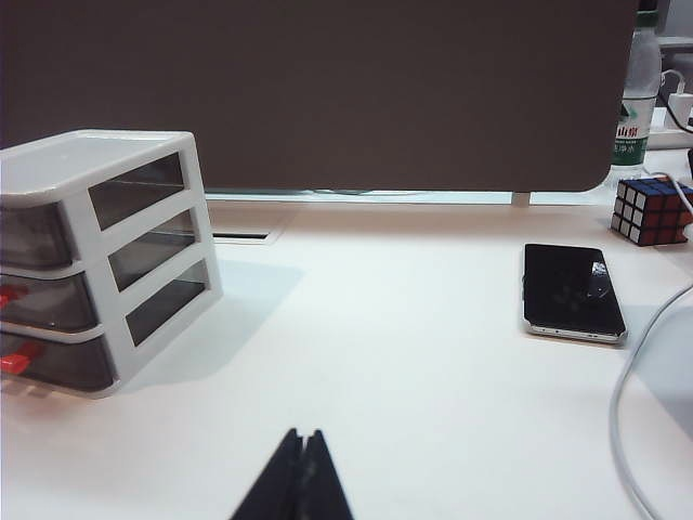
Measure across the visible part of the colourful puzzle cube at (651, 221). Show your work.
Real size ≈ 7.6 cm
Endpoints: (651, 178), (651, 245)
Size in the image = 245 − 178 = 67 px
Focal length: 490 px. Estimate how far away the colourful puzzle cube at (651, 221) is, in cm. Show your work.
Distance = focal length × real size / size in the image = 490 × 7.6 / 67 = 55.6 cm
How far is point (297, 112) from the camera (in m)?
0.647
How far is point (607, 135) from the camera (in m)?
0.594
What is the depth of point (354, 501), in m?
0.272
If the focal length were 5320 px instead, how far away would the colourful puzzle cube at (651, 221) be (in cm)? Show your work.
Distance = focal length × real size / size in the image = 5320 × 7.6 / 67 = 603.5 cm
